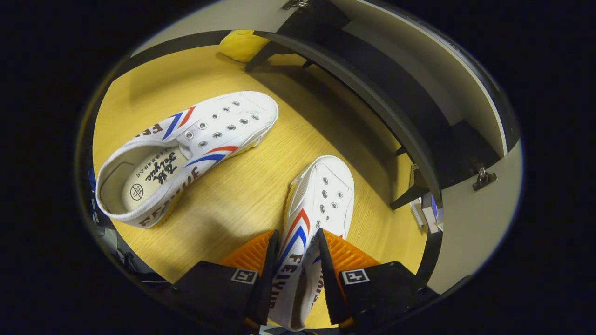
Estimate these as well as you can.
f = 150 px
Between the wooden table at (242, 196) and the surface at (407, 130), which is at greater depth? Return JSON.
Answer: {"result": "surface at (407, 130)"}
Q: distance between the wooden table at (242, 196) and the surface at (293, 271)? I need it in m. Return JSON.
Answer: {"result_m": 0.087}
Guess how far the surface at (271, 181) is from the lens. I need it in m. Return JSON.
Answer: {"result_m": 0.153}
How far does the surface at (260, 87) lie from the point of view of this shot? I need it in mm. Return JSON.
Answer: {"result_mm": 217}
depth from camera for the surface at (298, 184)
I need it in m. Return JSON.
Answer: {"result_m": 0.149}
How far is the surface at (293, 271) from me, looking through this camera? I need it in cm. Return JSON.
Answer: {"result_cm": 8.8}
